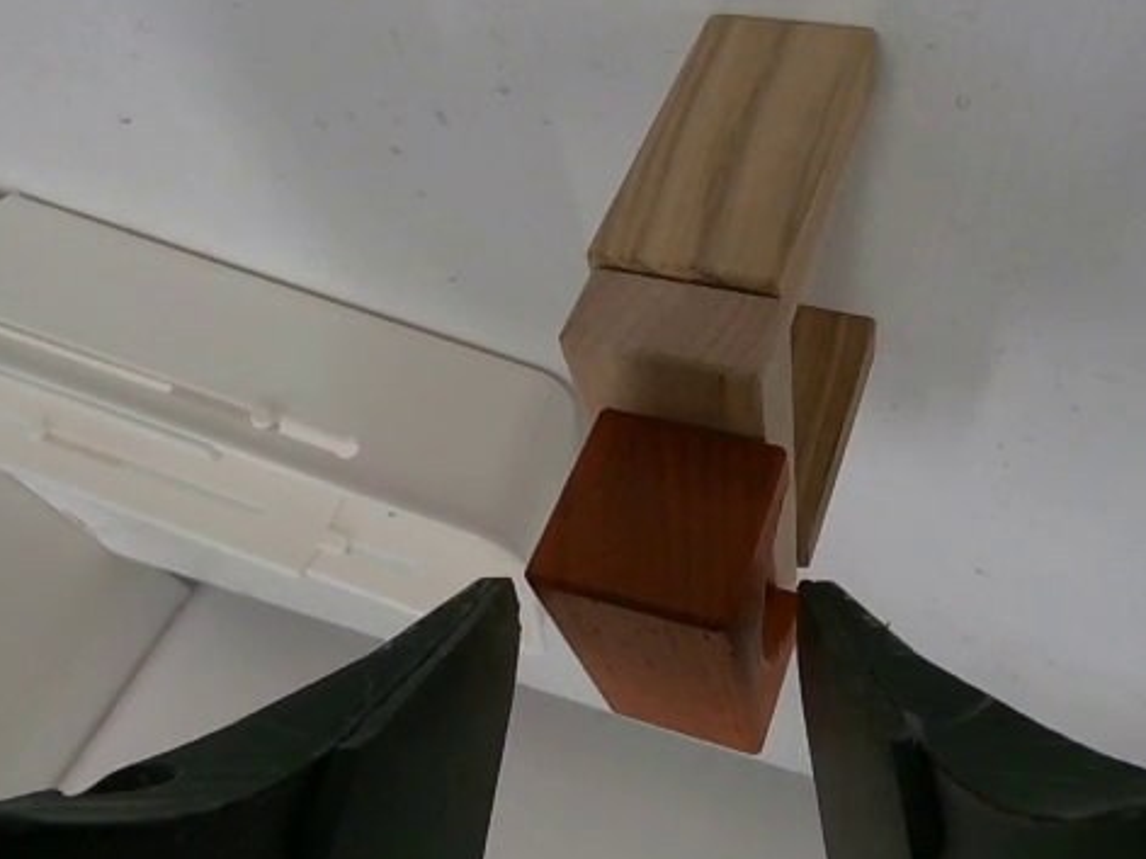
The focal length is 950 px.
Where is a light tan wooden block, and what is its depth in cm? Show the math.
Location: (724, 195)
Edges: (656, 121), (837, 186)
Span in pixels = sqrt((837 - 656)^2 + (186 - 121)^2) = 192 px
Physical span: about 3.0 cm
Depth = focal length * physical span / span in pixels = 950 * 3.0 / 192 = 14.8 cm
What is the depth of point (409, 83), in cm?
20.2
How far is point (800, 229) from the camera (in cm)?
13.6
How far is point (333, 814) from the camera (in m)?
0.077
